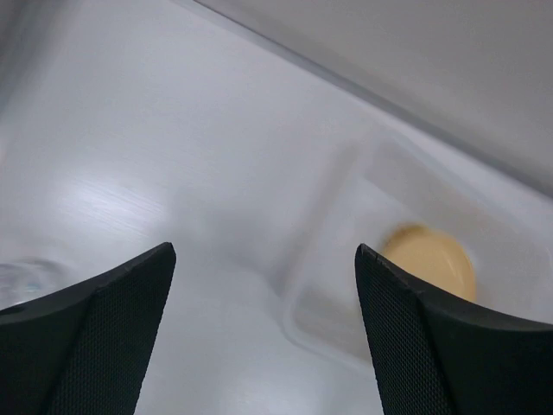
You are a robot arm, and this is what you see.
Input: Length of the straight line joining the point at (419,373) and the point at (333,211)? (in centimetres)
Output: 48.7
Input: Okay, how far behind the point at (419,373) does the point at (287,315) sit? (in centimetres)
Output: 45.3
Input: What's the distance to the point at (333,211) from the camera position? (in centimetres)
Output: 56.4
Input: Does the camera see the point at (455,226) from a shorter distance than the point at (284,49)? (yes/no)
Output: no
